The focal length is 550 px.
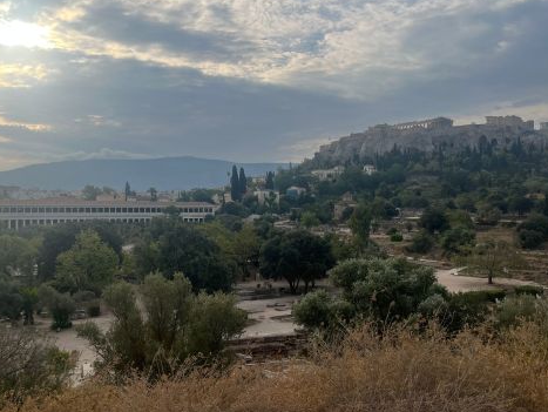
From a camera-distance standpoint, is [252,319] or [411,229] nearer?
[252,319]

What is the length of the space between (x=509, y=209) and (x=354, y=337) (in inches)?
2575

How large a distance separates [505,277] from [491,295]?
12674 millimetres

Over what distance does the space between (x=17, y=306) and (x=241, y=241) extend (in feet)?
60.9

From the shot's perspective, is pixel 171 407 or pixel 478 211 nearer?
pixel 171 407

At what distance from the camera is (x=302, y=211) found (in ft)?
256

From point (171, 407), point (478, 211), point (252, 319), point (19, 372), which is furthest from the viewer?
point (478, 211)

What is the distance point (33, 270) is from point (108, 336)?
27.2m

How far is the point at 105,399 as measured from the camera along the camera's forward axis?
584 cm

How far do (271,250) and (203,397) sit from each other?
31474 mm

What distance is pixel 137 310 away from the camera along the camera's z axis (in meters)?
14.2

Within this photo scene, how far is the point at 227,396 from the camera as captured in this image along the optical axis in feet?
17.9

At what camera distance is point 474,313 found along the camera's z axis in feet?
55.7

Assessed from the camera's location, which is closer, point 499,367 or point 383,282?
point 499,367

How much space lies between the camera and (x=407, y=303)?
17.4 meters

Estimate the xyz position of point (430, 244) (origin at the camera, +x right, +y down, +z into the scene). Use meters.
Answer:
(14.71, 3.67, 52.61)

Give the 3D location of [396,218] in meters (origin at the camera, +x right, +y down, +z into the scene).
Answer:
(16.53, 1.77, 75.50)

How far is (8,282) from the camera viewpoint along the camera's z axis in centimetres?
2726

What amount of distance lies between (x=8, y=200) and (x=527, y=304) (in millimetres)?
74007

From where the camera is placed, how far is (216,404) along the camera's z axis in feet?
16.8

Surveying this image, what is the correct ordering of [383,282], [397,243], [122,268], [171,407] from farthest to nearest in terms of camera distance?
[397,243] > [122,268] > [383,282] > [171,407]

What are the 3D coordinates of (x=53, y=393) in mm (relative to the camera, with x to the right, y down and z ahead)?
(-2721, 2317, 6727)

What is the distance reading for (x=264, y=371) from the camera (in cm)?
715
